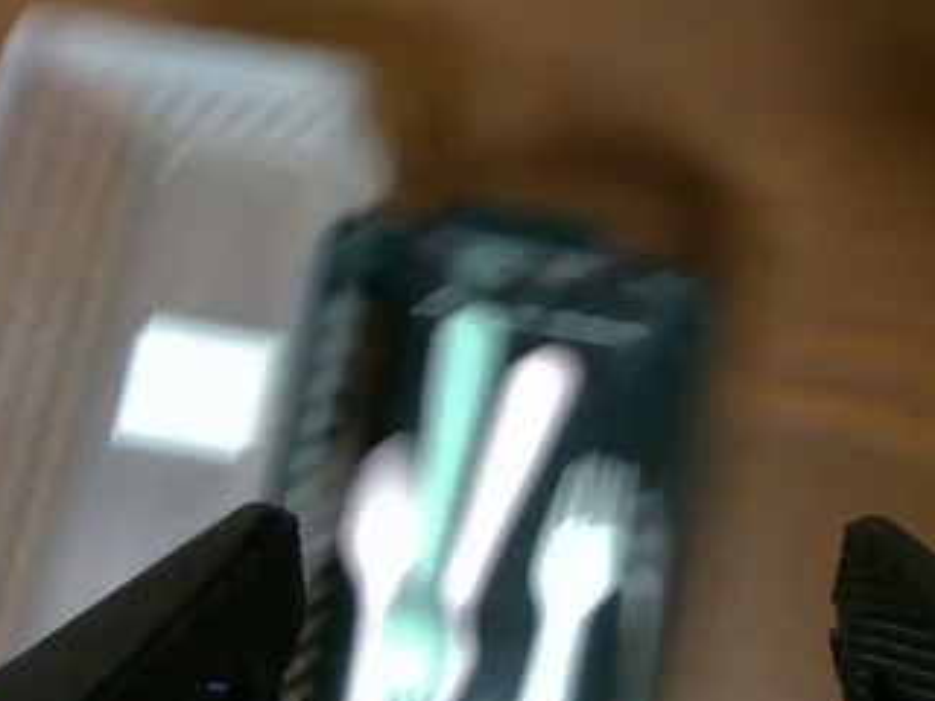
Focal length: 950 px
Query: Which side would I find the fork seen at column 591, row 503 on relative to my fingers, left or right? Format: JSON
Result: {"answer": "right"}
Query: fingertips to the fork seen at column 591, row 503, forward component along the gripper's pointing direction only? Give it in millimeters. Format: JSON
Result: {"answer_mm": 208}
